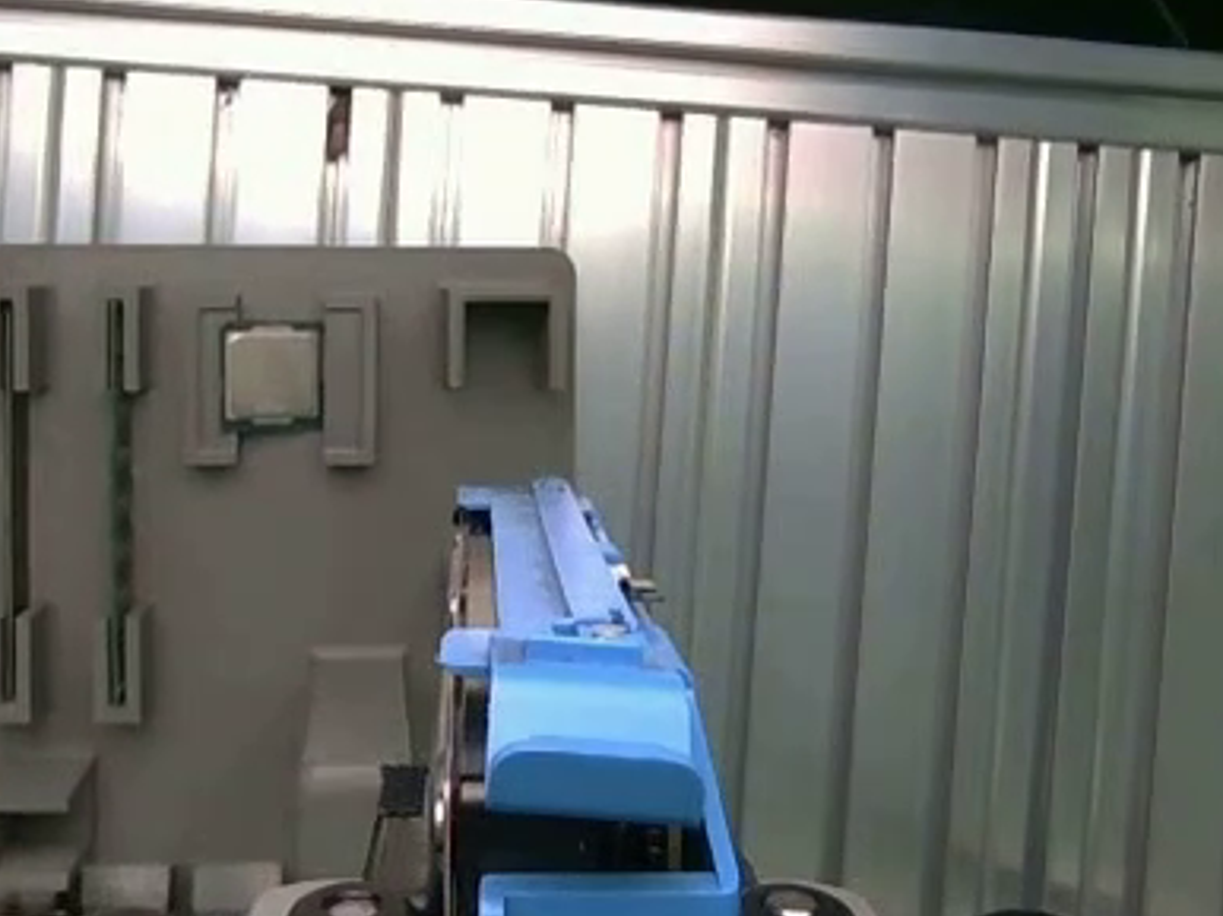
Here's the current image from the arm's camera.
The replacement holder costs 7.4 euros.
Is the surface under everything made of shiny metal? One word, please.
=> Yes
Hey, how wide's the small processor chip @ [264, 381] in cm? Just the number.
=> 3.2
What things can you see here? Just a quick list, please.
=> Grey holder, square metal-topped chip, thin green boards, blue plastic part, grooved metal surface
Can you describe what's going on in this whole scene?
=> A grey moulded holder sits on a shiny, grooved metal surface, with a square chip and slim circuit boards resting in its slots. In front of it, a bright blue plastic part with dark and metallic pieces rises from the bottom of the view. It looks like a work area for handling computer parts.
What distance separates the grey fixture plate @ [270, 568] from the object @ [562, 730] in cm? Just the number.
=> 33.8
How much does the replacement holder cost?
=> 7.4 euros
